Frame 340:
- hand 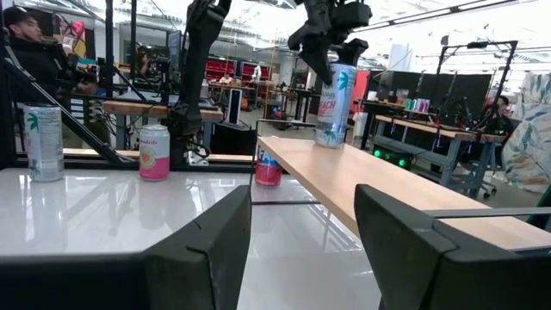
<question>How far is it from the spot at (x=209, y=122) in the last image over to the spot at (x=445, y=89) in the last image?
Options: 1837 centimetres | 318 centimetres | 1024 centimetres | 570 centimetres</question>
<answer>318 centimetres</answer>
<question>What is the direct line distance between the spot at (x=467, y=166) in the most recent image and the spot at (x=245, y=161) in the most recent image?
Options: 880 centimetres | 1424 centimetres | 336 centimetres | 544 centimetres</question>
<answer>336 centimetres</answer>
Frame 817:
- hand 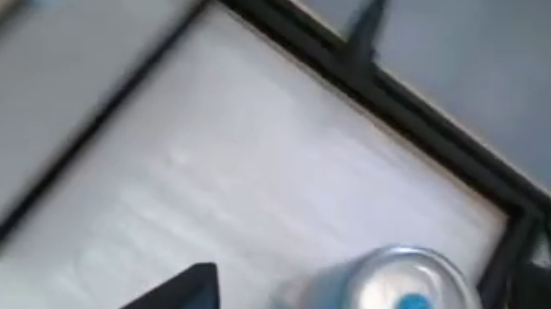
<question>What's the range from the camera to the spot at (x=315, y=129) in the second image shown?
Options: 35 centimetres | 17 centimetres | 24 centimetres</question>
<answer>35 centimetres</answer>
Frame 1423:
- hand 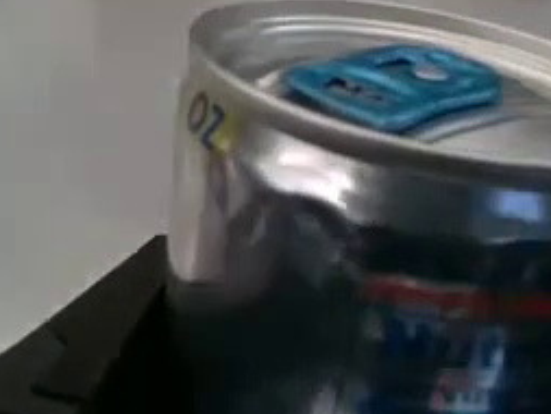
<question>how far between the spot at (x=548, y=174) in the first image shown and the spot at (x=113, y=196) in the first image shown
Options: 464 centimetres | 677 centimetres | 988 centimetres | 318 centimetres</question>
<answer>464 centimetres</answer>
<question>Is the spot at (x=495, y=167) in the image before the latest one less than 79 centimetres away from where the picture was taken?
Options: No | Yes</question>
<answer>Yes</answer>
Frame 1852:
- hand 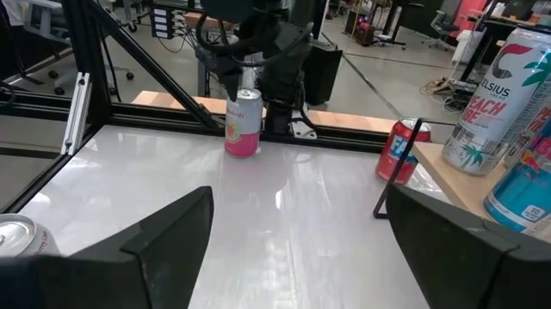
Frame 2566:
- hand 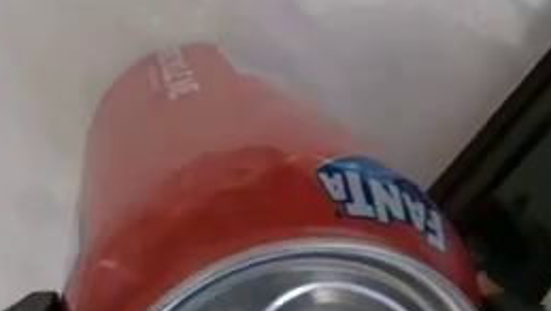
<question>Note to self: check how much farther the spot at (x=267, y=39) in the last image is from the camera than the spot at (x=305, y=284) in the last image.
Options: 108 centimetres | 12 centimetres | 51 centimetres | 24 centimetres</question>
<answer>12 centimetres</answer>
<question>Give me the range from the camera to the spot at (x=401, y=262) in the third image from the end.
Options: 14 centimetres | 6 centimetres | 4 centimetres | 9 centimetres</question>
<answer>6 centimetres</answer>
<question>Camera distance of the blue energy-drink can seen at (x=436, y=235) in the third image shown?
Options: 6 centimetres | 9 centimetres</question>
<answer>6 centimetres</answer>
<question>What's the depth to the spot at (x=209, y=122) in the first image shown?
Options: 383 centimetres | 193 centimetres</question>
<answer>193 centimetres</answer>
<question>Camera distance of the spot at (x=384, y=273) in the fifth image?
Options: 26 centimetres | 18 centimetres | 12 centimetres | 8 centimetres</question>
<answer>8 centimetres</answer>
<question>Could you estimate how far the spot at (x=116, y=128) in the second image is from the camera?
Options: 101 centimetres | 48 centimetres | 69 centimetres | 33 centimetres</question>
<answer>33 centimetres</answer>
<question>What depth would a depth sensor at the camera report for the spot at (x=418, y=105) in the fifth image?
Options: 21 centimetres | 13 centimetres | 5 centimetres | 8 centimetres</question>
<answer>21 centimetres</answer>
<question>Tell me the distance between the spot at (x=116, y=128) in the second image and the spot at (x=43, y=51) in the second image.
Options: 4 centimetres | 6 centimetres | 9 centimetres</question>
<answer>6 centimetres</answer>
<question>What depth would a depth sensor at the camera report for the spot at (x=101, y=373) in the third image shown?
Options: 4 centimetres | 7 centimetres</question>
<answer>7 centimetres</answer>
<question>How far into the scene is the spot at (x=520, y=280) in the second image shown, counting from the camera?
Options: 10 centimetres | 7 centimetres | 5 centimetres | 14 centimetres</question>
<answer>10 centimetres</answer>
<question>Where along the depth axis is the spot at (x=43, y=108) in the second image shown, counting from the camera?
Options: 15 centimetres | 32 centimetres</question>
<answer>32 centimetres</answer>
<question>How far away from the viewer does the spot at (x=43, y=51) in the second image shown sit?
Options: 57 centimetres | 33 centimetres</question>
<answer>33 centimetres</answer>
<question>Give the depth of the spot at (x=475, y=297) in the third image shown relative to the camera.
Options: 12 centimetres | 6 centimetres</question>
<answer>6 centimetres</answer>
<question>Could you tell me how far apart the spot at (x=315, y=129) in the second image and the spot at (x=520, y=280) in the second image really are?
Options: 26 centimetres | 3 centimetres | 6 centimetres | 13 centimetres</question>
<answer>26 centimetres</answer>
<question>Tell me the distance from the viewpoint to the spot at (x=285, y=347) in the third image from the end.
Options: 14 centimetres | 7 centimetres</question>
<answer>7 centimetres</answer>
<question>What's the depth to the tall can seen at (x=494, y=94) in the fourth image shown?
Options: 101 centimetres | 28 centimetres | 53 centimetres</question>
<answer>28 centimetres</answer>
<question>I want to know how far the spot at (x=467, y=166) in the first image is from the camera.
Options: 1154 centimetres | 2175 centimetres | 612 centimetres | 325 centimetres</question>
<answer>325 centimetres</answer>
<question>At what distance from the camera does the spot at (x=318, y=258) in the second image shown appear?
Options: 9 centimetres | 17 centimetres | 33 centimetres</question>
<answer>33 centimetres</answer>
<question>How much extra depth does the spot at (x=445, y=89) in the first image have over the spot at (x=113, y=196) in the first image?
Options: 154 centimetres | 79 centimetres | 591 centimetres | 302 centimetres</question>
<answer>302 centimetres</answer>
